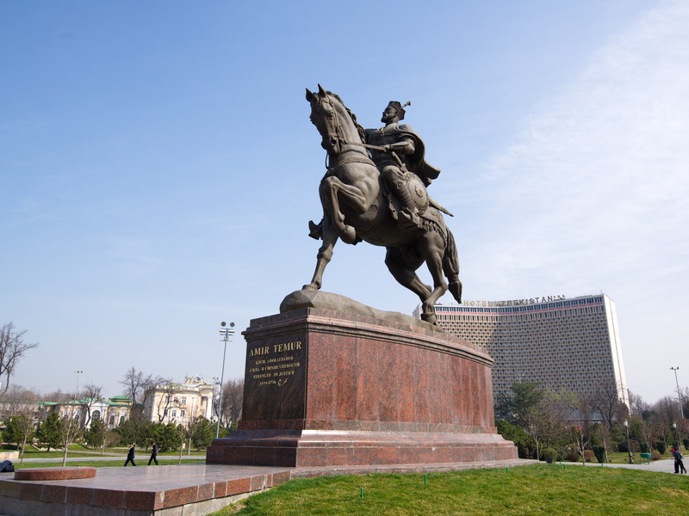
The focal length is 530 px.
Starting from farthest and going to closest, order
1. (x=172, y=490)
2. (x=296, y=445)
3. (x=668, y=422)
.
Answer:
(x=668, y=422)
(x=296, y=445)
(x=172, y=490)

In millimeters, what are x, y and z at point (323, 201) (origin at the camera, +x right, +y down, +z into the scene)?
(-400, -1080, 10074)

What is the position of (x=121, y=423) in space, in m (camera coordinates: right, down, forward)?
(-21.61, 16.04, 51.46)

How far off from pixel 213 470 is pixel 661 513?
5746 mm

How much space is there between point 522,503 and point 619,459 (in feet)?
142

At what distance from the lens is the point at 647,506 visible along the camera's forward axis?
6577 millimetres

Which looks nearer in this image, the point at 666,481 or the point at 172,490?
the point at 172,490

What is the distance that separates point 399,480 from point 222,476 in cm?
230

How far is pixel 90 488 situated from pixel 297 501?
2100mm

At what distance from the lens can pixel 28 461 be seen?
2740cm

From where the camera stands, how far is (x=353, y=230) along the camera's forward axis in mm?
9850

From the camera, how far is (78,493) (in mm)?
5230

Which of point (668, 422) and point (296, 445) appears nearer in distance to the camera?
point (296, 445)

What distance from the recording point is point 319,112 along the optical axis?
10263mm

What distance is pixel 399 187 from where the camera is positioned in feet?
34.4

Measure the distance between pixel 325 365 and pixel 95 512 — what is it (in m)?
3.96

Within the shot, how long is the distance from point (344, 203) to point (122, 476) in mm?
5681

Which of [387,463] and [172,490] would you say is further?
[387,463]

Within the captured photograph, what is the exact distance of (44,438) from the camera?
40.4m

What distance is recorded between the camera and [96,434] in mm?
45158

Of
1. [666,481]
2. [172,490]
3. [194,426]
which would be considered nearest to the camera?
[172,490]

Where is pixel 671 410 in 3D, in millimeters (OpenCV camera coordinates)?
(46003, 21500, 73017)

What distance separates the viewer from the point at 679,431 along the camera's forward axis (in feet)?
192
